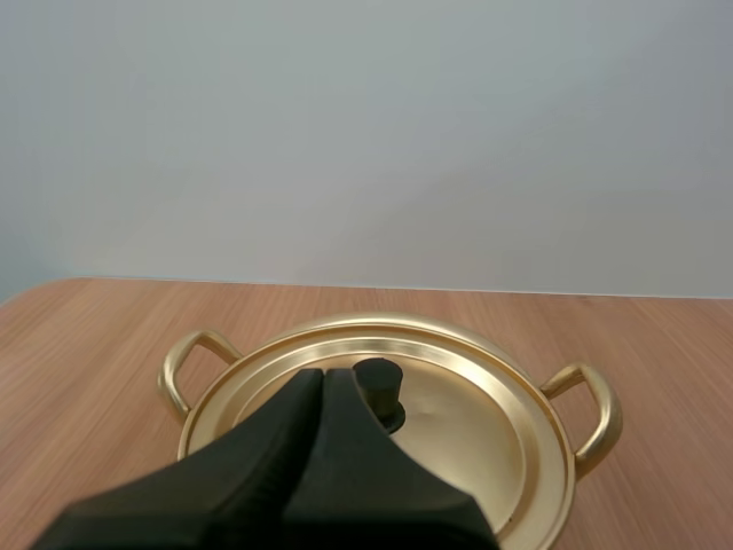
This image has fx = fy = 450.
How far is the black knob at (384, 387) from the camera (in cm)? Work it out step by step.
Real span ≈ 3.4 cm
Opposite edges: (372, 358), (401, 426)
Span in pixels = √((401 - 372)² + (426 - 358)²) = 74 px
Depth = focal length × real span / span in pixels = 450 × 3.4 / 74 = 20.7 cm
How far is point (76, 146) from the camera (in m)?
0.38
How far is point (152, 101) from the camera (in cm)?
36.0
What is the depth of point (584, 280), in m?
0.43
